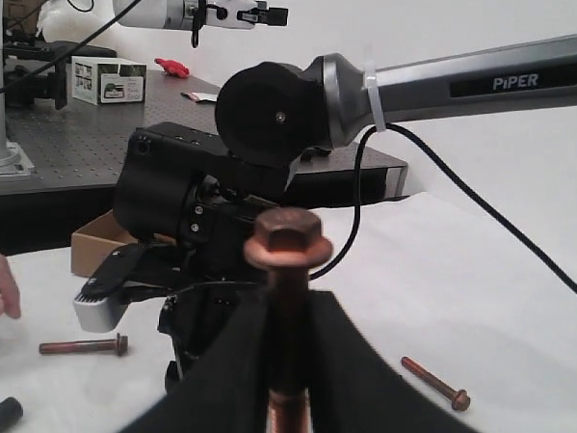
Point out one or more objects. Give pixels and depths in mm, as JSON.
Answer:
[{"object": "copper bolt", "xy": [287, 244], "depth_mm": 100}, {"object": "cardboard box", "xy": [94, 248], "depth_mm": 509}, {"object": "cloth", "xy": [85, 345], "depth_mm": 419}]

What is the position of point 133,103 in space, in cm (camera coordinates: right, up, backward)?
(-36.5, 26.6, -111.0)

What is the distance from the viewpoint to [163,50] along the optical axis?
1734mm

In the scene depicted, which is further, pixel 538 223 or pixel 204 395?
pixel 538 223

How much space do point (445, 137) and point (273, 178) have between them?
2.355ft

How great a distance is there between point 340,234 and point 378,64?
0.46 metres

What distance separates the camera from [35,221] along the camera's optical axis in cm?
58.2

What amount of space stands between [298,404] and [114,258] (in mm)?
202

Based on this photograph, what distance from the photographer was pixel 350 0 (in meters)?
1.03

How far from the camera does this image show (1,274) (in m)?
0.38

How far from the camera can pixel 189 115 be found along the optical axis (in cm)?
109.5

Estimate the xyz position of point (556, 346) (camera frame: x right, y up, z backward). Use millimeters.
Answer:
(294, -142, -537)

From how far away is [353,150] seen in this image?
1.00 metres

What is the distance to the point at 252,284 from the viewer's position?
271 mm

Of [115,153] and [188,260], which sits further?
[115,153]

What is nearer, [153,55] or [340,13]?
[340,13]

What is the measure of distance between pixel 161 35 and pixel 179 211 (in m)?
1.66

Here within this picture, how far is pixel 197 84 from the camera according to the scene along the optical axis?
1.50 meters
